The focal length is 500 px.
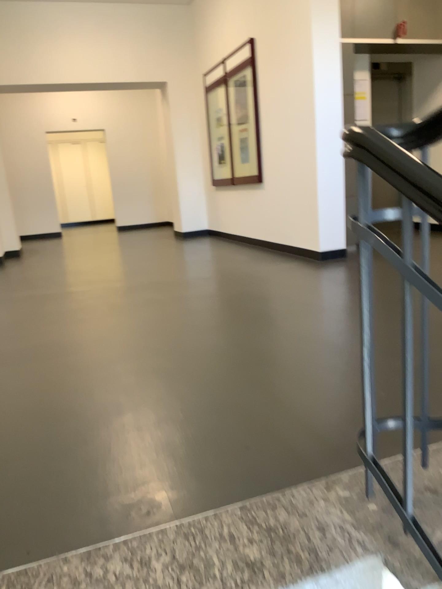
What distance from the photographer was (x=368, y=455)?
1216mm

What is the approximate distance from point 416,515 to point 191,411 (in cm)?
93

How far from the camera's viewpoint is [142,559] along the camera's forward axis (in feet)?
3.84

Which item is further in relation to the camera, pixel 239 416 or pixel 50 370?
pixel 50 370

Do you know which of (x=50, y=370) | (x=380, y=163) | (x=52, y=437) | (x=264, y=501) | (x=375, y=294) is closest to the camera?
(x=380, y=163)

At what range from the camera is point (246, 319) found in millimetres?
3121

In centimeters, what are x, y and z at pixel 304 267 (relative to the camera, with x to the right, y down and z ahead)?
(78, -20, 460)

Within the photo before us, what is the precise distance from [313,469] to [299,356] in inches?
37.7

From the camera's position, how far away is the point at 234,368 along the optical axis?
234 cm

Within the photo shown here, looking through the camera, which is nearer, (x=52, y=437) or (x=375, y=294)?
(x=375, y=294)

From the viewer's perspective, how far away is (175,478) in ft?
4.84

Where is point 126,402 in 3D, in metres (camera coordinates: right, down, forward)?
(-0.38, 0.47, 2.04)

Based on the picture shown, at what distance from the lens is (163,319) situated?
10.7ft

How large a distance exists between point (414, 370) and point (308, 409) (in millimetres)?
890

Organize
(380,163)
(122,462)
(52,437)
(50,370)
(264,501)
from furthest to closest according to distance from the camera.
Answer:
(50,370) > (52,437) > (122,462) > (264,501) > (380,163)

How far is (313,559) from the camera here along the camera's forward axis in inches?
44.6

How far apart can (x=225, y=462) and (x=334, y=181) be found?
12.1 ft

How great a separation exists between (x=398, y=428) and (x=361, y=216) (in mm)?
538

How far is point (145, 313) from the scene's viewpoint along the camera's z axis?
3.47m

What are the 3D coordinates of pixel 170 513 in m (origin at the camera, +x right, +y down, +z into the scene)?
(-0.13, 0.60, 1.32)

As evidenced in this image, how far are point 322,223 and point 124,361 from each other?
2.87 m

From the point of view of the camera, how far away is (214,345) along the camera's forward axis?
2.71 m

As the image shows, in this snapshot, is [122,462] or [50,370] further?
[50,370]
